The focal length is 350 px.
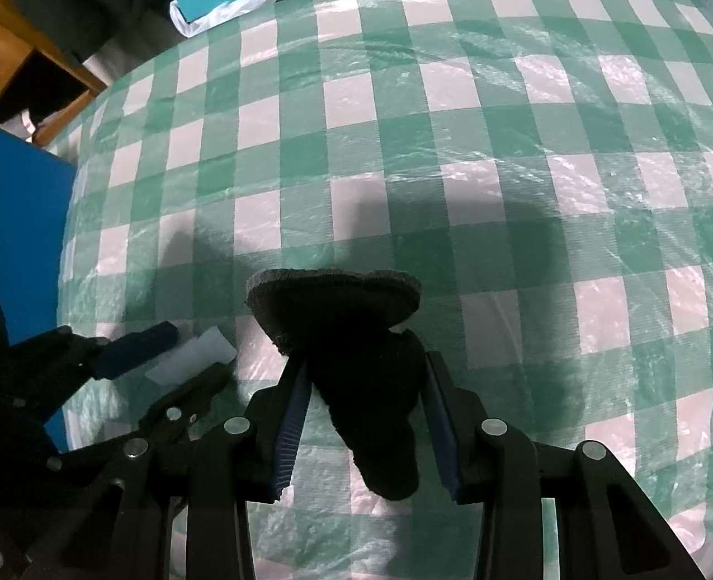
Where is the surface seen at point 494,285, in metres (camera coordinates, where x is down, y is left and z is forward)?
(-0.002, -0.065, 0.155)

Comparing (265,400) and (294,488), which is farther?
(294,488)

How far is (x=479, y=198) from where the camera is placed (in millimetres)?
162

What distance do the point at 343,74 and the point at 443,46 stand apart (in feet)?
0.21

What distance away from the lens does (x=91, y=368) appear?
13.4cm

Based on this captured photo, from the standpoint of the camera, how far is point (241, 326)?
18.3 cm

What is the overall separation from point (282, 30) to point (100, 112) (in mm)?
198

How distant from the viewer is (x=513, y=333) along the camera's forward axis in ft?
0.49

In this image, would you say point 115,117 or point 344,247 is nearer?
point 344,247

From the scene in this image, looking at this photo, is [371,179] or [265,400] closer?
[265,400]

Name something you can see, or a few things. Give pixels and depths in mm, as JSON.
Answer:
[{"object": "black sock", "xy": [357, 338], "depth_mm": 108}, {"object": "bench", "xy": [575, 149], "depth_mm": 149}]

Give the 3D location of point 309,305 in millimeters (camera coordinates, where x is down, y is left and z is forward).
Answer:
(5, 15, 108)

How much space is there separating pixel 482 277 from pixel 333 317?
84mm

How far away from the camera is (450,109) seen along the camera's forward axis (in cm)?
16.9

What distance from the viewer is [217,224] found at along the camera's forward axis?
0.19 meters

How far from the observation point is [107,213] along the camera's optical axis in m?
0.21

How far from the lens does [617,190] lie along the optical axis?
0.14 meters

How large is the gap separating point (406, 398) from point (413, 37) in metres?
0.20
